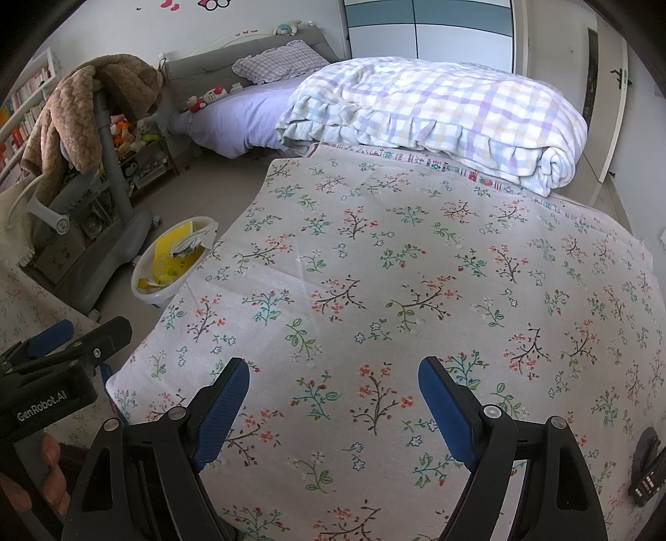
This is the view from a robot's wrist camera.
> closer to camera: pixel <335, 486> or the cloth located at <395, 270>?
pixel <335, 486>
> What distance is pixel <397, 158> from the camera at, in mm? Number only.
411
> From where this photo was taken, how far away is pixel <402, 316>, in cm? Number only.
23.6
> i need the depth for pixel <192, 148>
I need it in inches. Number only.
56.7
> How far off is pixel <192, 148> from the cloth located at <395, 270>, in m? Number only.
1.907
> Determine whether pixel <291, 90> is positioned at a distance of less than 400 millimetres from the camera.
No.
